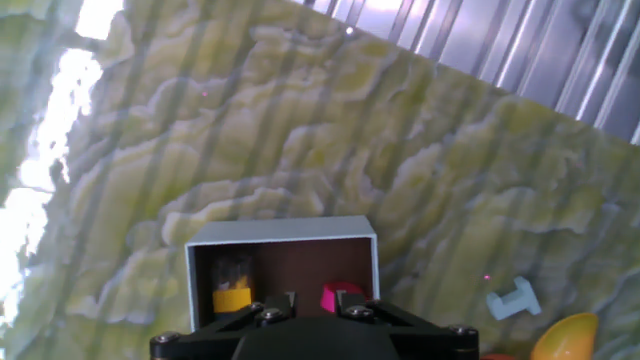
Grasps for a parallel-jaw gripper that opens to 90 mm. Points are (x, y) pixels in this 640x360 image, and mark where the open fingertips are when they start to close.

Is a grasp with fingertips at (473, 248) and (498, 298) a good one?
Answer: No

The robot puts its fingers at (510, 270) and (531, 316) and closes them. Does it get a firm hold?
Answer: Yes

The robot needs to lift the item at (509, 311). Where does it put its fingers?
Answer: [[498, 278], [518, 322]]

